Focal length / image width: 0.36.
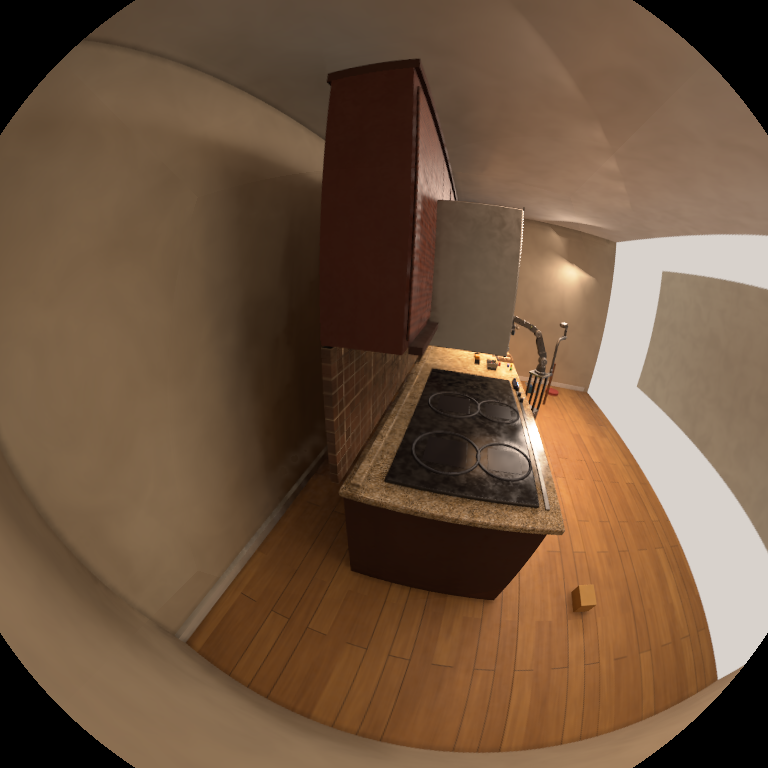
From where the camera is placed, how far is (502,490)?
1161mm

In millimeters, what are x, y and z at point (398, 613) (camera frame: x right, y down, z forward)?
(92, 1453, 1321)

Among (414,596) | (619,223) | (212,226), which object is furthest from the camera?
(619,223)

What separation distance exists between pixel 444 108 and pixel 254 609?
341.3 centimetres

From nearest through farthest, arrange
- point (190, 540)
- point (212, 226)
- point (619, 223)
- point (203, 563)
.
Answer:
point (212, 226), point (190, 540), point (203, 563), point (619, 223)

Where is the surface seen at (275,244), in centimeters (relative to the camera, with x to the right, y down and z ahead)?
(-69.4, -89.3, 151.6)

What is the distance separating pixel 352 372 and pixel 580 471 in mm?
2920

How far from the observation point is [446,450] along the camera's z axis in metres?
1.447

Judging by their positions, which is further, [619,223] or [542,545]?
[619,223]

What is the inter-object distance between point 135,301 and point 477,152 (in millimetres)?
2610

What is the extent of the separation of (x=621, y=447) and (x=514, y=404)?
2.633 meters

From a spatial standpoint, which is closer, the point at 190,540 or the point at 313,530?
the point at 190,540

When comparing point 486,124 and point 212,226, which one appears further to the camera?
point 486,124

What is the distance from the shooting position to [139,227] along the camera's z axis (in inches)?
25.76

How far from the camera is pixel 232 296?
4.233 feet

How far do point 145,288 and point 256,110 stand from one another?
123.0 centimetres

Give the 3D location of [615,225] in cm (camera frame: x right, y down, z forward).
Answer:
(324.9, -222.4, 243.3)

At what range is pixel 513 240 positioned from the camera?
1.065 metres

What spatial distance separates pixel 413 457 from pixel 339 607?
44.71 inches

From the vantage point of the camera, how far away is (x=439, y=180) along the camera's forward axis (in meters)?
1.092

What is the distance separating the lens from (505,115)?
3.321ft

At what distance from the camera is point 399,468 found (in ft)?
4.307

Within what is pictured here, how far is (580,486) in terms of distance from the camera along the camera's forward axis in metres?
2.286
